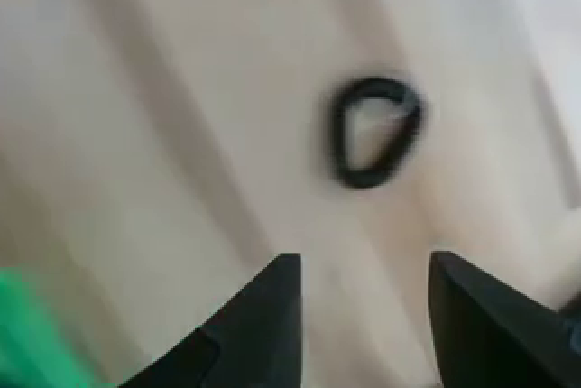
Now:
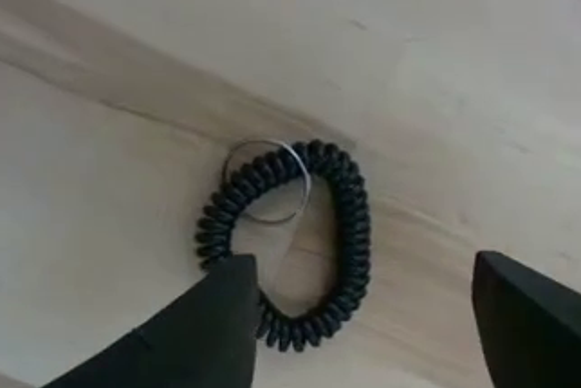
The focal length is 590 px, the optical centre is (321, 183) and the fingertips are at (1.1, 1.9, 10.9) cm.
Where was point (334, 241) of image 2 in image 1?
[400, 131]
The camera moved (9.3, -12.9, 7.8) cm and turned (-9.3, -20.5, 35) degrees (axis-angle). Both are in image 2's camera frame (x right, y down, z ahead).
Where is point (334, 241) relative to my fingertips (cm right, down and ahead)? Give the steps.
In image 1: (400, 131)
Lens distortion: small
With the camera's turn undone = (400, 131) rotated by (9.3, 20.5, -35) degrees = (544, -84)
Disparity in y = -84 - 241 = -325 px
Pixels from centre = -84 - 183 = -267 px
Depth = (focal length * move down - pixels from centre * move ahead) / disparity = (590 * (-12.9) - (-267) * 7.8) / (-325) = (-7611 - (-2082.6)) / (-325) = -5528.4 / (-325) = 17.0 cm
Right of the camera = (x - centre x) * depth / focal length = (334 - 321) * 17.0 / 590 = 0.4 cm
Down from the camera = (y - centre y) * depth / focal length = (241 - 183) * 17.0 / 590 = 1.7 cm
Offset = (right, down, depth) - fingertips = (0.4, 1.7, 17.0) - (1.1, 1.9, 10.9) = (-0.7, -0.2, 6.1) cm
If I closed now, would that point be between the fingertips? no
